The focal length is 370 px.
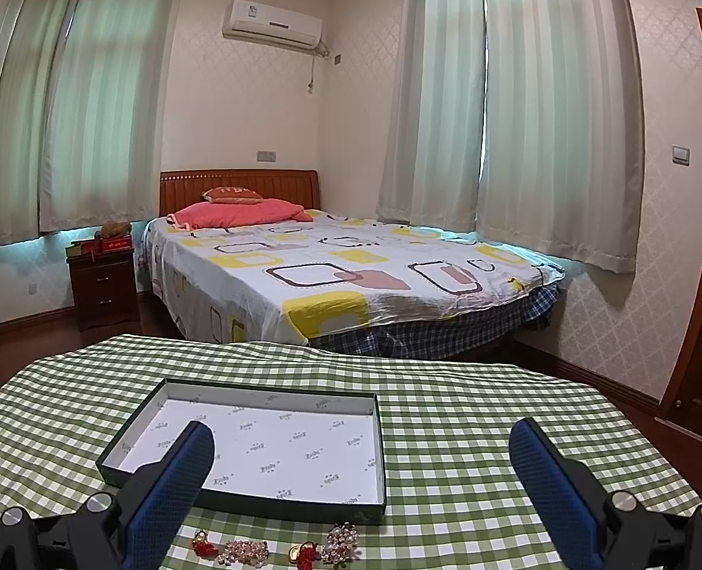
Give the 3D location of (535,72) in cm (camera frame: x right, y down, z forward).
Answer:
(92.3, -112.5, 146.1)

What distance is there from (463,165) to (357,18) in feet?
6.040

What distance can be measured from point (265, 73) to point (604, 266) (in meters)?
2.831

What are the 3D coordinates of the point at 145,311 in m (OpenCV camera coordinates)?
(-1.420, 0.150, 2.226)

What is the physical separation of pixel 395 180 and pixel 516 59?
1125 mm

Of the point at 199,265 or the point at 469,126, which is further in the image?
the point at 469,126

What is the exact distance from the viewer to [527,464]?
92 mm

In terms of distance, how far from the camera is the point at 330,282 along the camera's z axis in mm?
952

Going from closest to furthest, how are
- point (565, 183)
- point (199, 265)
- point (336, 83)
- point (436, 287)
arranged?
point (436, 287)
point (199, 265)
point (565, 183)
point (336, 83)

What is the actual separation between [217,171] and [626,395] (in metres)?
3.033

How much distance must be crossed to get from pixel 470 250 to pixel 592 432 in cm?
127.3

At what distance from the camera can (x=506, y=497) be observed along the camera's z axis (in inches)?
13.53

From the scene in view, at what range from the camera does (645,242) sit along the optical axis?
1.241m

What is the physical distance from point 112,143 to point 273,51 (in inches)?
60.56

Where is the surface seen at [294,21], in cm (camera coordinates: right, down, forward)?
(-48.7, -228.7, 250.1)

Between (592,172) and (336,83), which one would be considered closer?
(592,172)

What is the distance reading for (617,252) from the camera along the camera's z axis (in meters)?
1.297

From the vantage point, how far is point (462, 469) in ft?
1.299

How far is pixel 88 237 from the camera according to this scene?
2.054 m

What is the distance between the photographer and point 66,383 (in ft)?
1.658

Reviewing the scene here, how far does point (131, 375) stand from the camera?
0.563m

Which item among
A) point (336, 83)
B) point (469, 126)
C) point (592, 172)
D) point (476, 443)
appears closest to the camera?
point (476, 443)

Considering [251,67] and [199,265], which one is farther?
[251,67]
